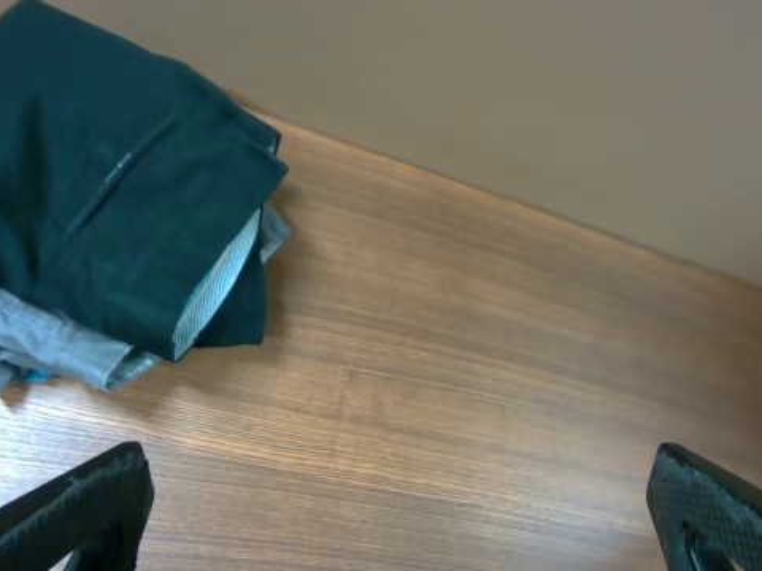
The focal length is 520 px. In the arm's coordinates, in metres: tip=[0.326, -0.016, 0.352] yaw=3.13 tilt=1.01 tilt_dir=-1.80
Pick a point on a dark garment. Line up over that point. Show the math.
Dark garment: at (88, 167)
Spot straight below the gripper: (239, 549)
Gap right in the picture ≈ -0.154 m
Gap up in the picture ≈ 0.236 m
Picture right, in the arm's axes = (cos(yaw), sin(yaw)) = (cos(3.13), sin(3.13)) = (-1.000, 0.012)
Picture up, in the arm's axes = (-sin(yaw), cos(yaw)) = (-0.012, -1.000)
Move = gap right × picture right + gap up × picture up = -0.154 × (-1.000, 0.012) + 0.236 × (-0.012, -1.000) = (0.151, -0.238) m
Goal = tip + move = (0.326, -0.016) + (0.151, -0.238) = (0.477, -0.254) m
Length of the move = √(0.151² + (-0.238)²) = 0.282 m
Lined up to begin with (within 0.02 m)? 0.282 ≥ 0.02, so no
